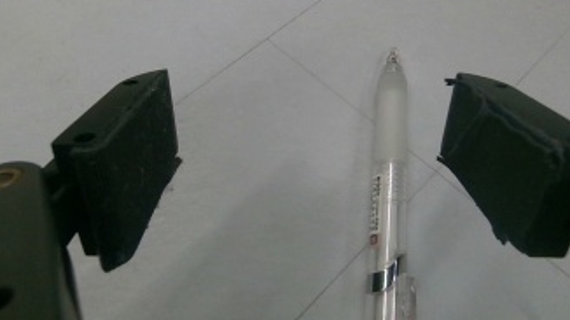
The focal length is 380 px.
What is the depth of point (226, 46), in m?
0.175
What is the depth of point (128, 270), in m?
0.127
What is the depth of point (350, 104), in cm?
15.5
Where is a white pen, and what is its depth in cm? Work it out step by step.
Position in the image: (392, 284)
Endpoints: (371, 194), (406, 194)
Size in pixels = 406 − 371 = 35 px
True size ≈ 1.2 cm
Distance from the camera = focal length × true size ÷ size in pixels = 380 × 1.2 ÷ 35 = 13.0 cm
